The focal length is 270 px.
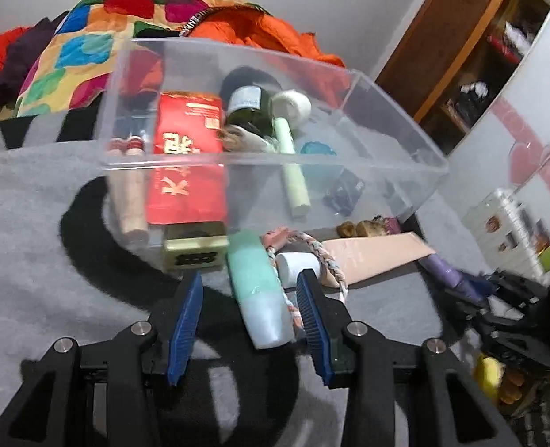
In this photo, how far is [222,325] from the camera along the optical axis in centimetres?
13.6

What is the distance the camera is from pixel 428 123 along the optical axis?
4.317 ft

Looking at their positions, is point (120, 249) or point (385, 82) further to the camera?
point (385, 82)

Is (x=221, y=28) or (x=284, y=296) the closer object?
(x=284, y=296)

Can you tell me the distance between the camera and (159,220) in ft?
0.43

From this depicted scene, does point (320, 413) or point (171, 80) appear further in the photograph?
point (171, 80)

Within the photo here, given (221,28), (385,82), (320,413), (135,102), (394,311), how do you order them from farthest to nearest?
(385,82), (221,28), (135,102), (394,311), (320,413)

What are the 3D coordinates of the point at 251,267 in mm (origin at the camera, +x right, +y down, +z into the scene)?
(-12, 24, 145)

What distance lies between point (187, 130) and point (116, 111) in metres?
0.09

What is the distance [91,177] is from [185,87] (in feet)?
0.39

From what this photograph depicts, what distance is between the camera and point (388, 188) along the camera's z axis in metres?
0.18

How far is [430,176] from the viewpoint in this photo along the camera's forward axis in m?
0.19

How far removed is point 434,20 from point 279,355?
250.4cm

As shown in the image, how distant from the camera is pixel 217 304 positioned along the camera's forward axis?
14.3 centimetres

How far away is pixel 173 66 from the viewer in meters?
0.20

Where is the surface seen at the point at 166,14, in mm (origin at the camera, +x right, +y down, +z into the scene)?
(-289, -579, 543)

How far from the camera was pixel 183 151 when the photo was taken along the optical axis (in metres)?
0.19

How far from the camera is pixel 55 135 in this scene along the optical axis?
16.9cm

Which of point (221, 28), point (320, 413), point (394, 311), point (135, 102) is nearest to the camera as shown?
point (320, 413)

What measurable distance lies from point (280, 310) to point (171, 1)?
84.8 centimetres

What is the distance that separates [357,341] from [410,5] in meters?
2.67

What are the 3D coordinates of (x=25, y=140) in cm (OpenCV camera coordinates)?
(-21.0, -6.8, 14.9)

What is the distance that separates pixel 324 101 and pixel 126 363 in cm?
30.9
